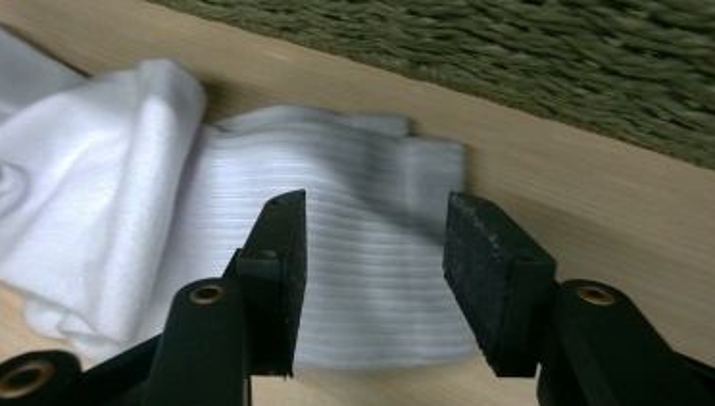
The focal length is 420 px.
The camera's distance to pixel column 16, row 262 comes out to 12.7 cm.
Pixel column 291, row 56 appears at a camera distance of 15.8 cm.
Pixel column 617, row 16 and pixel column 398, row 362 differ in depth, and the closer of them is pixel column 617, row 16.
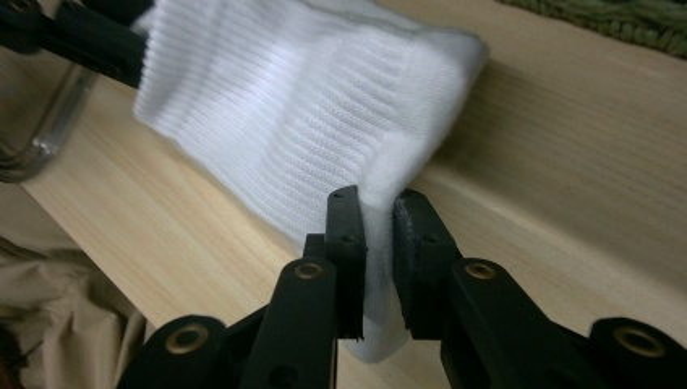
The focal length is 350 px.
The camera's distance to pixel column 263, row 177 comes out to 10.4 cm.
Pixel column 88, row 64 appears at a camera distance of 13.1 cm.
Pixel column 420, row 229 and pixel column 517, row 78 differ in depth, and the closer of them is pixel column 420, row 229.
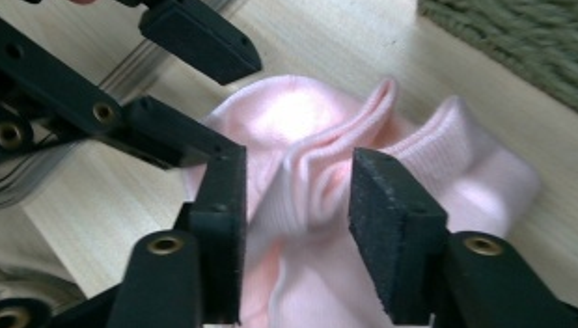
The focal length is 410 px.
The camera's distance to pixel column 485, row 64 comes out to 15.5 cm.
Pixel column 487, row 176 appears at a camera distance of 12.2 cm.
Pixel column 99, row 187 and pixel column 2, row 6 differ in depth, and the closer of them is pixel column 99, row 187.
